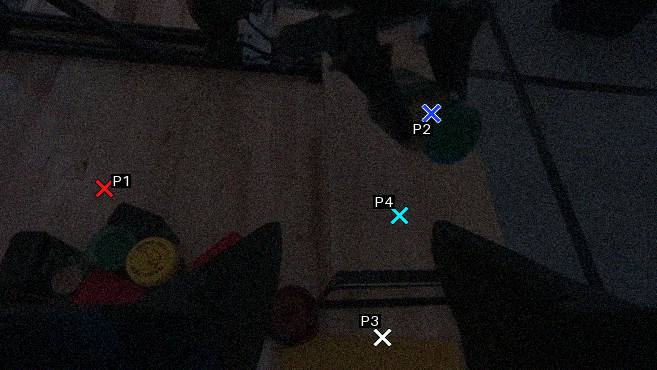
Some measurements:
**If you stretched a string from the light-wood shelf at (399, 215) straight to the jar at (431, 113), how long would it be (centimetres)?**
16 cm.

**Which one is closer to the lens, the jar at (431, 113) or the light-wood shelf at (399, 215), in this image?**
The jar.

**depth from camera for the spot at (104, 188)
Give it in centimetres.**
47 cm.

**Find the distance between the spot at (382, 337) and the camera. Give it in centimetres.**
44 cm.

